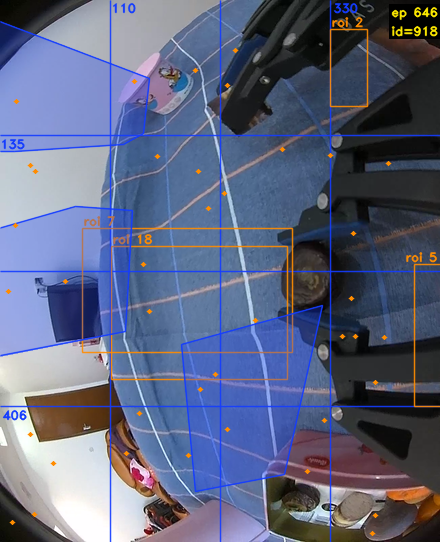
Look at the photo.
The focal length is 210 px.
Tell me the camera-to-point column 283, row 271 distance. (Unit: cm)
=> Looks like 11.0 centimeters.
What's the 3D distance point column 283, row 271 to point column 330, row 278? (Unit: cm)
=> 2.7 centimeters
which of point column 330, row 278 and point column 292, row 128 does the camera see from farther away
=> Point column 292, row 128 is further away.
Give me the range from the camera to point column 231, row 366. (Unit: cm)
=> 16.8 centimeters.
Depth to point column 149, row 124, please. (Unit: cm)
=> The depth is 25.9 centimeters.
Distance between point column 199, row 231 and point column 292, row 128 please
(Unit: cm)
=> approx 12.5 centimeters
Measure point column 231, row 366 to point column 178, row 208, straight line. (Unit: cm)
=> The distance is about 17.2 centimeters.
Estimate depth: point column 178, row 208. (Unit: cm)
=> 21.7 centimeters from the camera.
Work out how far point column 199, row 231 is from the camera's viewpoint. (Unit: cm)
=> 19.3 centimeters from the camera.
